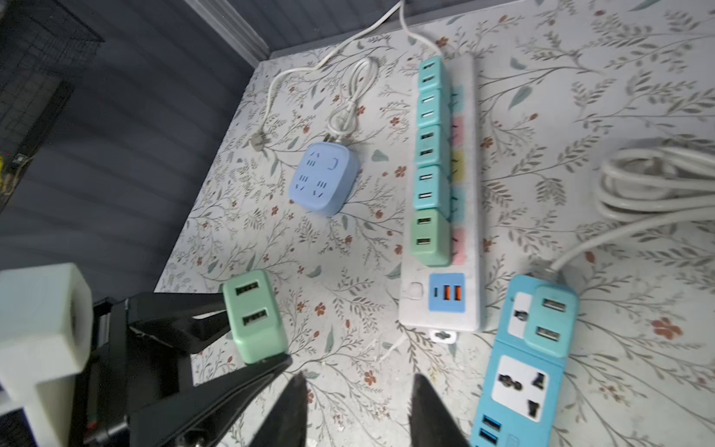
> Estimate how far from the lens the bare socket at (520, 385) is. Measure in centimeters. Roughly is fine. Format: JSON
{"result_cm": 22}
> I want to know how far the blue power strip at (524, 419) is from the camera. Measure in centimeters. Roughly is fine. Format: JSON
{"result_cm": 22}
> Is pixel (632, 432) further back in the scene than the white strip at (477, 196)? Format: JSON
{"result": false}
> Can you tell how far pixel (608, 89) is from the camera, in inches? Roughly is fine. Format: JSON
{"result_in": 11}
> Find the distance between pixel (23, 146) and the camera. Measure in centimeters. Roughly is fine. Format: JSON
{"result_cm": 39}
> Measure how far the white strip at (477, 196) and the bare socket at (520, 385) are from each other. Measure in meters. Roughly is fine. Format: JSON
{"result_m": 0.16}
